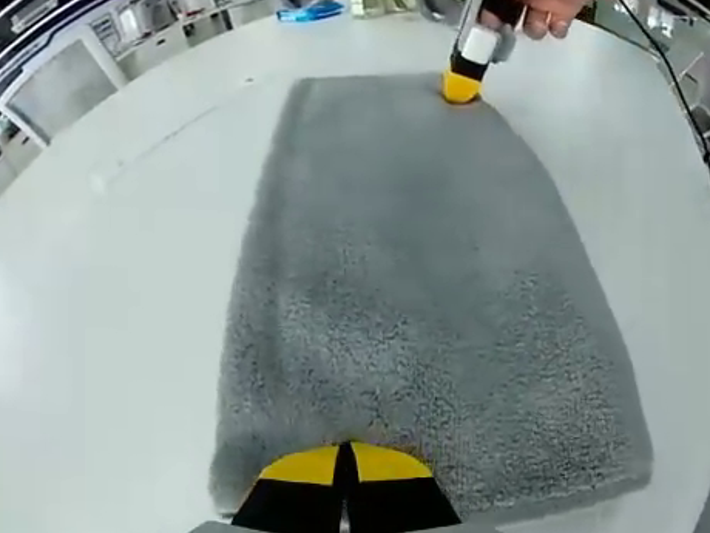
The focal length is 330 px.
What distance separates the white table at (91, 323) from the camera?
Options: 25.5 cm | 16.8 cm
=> 16.8 cm
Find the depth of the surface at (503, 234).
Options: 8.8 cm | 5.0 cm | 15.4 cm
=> 15.4 cm
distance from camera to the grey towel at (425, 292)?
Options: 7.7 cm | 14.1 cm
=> 14.1 cm
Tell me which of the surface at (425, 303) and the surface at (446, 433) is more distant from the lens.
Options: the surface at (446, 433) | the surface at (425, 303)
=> the surface at (425, 303)
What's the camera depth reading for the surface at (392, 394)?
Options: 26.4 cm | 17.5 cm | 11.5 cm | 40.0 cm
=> 11.5 cm
